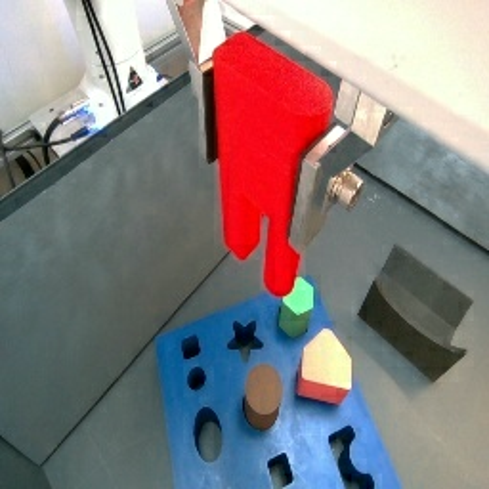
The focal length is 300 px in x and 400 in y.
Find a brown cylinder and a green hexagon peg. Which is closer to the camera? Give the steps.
Brown cylinder: at (260, 396), depth ~ 31.1 cm
Green hexagon peg: at (295, 306), depth ~ 35.7 cm
Depths: 31.1 < 35.7
Closer: brown cylinder
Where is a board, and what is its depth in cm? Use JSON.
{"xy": [205, 363], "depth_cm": 37.9}
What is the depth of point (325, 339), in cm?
33.8
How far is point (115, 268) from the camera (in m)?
0.414
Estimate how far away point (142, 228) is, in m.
0.433
